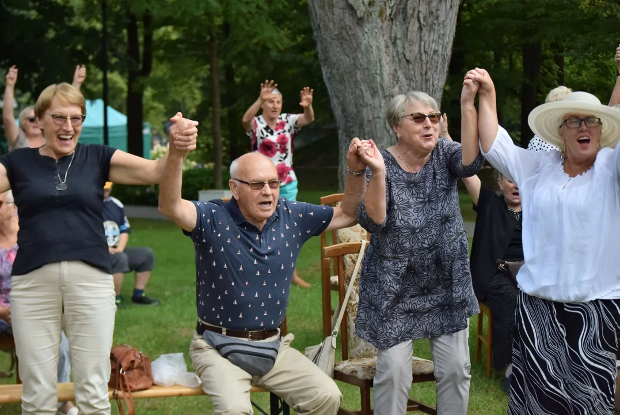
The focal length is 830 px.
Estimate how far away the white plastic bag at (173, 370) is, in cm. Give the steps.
Edges: (152, 379), (200, 380)
Physical span ≈ 25.3 cm
Apparent span = √((200 - 152)² + (380 - 379)²) = 48 px
Depth = focal length · physical span / apparent span = 830 · 25.3 / 48 = 437.5 cm
